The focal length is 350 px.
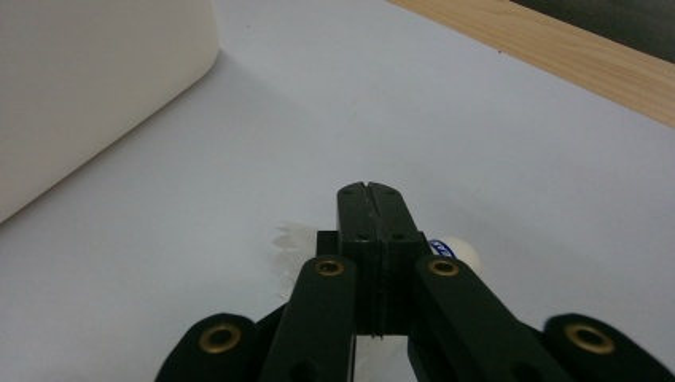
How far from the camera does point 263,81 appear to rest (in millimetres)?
216

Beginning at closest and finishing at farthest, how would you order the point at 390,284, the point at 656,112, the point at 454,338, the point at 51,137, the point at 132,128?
the point at 454,338 → the point at 390,284 → the point at 51,137 → the point at 132,128 → the point at 656,112

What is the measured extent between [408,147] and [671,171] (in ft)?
0.456

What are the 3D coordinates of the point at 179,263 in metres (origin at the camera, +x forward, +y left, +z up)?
(0.158, 0.072, -0.033)

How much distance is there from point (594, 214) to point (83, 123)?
25.3 centimetres

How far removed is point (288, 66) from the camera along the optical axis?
224mm

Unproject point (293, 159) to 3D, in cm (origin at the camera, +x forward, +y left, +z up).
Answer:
(18.7, 2.3, 1.6)

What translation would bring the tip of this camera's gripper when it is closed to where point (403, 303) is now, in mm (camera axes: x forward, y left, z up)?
(-31, -7, -20)

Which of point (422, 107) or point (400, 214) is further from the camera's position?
point (422, 107)

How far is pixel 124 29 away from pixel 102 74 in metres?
0.023

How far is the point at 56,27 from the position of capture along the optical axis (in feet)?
0.439

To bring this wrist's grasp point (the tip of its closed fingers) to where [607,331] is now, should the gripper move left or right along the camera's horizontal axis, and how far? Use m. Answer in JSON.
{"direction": "right", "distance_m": 0.036}

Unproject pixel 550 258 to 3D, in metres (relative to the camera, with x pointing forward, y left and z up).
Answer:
(0.158, -0.098, -0.031)

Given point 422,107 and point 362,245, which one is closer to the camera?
point 362,245

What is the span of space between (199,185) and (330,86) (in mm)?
98

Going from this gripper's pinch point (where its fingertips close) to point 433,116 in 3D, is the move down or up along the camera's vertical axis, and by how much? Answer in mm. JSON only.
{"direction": "up", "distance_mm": 50}

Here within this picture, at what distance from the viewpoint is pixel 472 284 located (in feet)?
0.224

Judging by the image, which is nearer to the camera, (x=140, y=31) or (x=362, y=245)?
(x=362, y=245)

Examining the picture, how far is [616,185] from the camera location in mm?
178

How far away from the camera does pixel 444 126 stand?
198 mm

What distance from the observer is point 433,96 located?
210 mm

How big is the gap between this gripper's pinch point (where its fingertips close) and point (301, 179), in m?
0.074

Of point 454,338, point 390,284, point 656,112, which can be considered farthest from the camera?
point 656,112

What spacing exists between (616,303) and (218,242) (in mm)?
179

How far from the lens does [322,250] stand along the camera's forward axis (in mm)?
91

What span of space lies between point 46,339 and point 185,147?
10.5 centimetres

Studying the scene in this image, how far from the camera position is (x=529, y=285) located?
0.499ft
